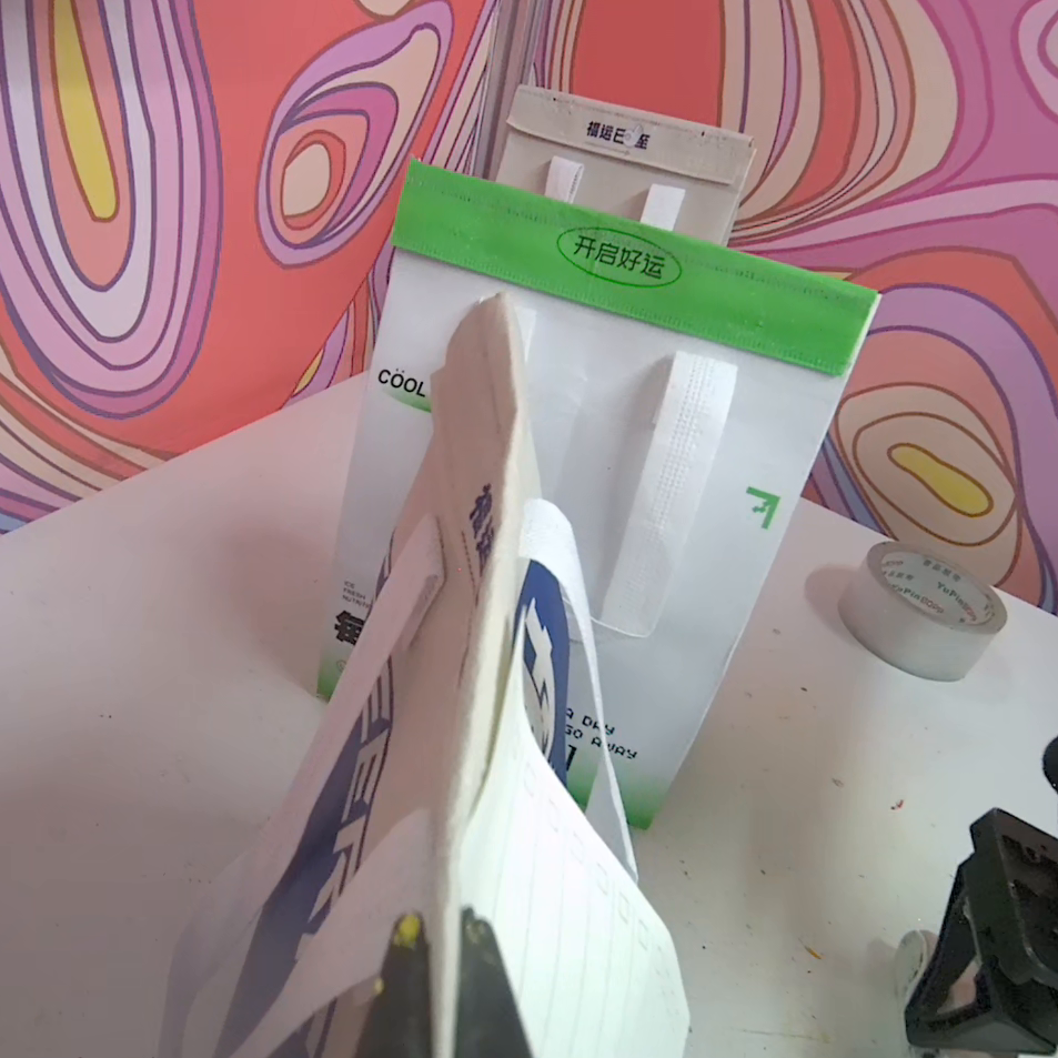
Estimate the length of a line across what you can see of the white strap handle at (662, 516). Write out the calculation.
True size ≈ 11.6 cm
Edge pixels: (628, 634), (709, 357)
Size in pixels = √((709 − 628)² + (634 − 357)²) = 289 px
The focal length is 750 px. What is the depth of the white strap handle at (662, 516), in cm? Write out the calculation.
Depth = focal length × true size ÷ size in pixels = 750 × 11.6 ÷ 289 = 30.1 cm
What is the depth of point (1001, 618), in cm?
54.1
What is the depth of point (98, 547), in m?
0.514
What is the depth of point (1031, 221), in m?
0.583
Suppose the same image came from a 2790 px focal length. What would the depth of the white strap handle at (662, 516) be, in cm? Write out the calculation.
Depth = focal length × true size ÷ size in pixels = 2790 × 11.6 ÷ 289 = 112.0 cm
